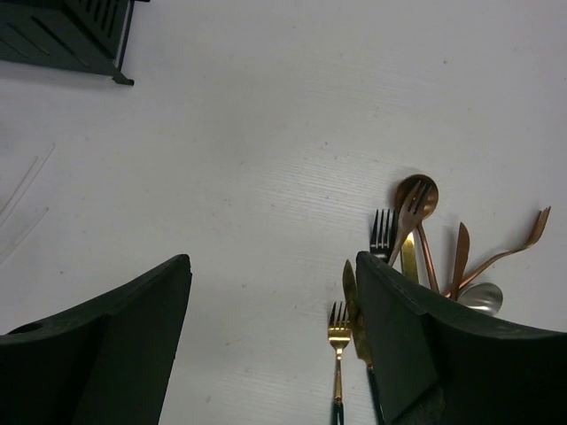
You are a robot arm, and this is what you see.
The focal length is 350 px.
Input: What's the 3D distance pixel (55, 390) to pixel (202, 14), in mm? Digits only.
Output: 423
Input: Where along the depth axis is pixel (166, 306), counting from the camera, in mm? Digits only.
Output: 117
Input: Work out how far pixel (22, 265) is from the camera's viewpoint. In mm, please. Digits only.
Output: 371
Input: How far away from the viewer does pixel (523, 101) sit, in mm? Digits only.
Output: 390
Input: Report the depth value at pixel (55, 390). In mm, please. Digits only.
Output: 62
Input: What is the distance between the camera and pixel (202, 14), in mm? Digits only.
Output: 393
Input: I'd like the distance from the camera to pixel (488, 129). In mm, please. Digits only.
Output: 387
